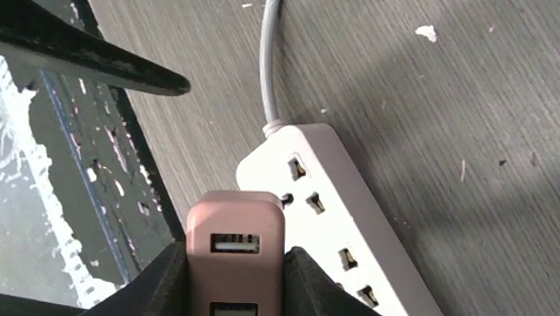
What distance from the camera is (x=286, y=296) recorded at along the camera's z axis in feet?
0.41

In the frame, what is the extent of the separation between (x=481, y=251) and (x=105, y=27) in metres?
0.29

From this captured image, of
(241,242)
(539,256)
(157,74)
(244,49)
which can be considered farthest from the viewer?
(244,49)

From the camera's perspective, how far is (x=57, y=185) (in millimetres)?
406

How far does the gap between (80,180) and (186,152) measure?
0.379 ft

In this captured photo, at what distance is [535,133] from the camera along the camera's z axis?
21.8cm

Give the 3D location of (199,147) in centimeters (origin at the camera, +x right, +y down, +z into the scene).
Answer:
(-5.1, -0.6, 32.1)

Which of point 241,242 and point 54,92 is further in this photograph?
point 54,92

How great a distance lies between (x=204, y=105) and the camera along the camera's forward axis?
0.32 metres

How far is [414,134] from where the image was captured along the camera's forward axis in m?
0.25

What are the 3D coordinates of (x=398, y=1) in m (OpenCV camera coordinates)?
(0.055, -0.073, 0.248)

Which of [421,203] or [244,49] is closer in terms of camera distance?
[421,203]

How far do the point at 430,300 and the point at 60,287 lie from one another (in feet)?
1.02

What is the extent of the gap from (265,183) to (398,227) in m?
0.07

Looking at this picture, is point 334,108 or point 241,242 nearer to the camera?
point 241,242

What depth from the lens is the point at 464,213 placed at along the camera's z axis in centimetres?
23.5

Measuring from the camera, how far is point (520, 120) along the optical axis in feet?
0.73

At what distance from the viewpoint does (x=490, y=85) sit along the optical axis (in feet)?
0.75

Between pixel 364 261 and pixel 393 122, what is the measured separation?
0.07 meters

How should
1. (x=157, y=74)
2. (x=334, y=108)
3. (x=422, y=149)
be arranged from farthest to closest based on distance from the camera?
(x=334, y=108) → (x=422, y=149) → (x=157, y=74)

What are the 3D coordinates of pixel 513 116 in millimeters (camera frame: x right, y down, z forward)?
(98, -17, 223)

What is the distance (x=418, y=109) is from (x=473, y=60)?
0.03m

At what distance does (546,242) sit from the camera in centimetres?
21.7
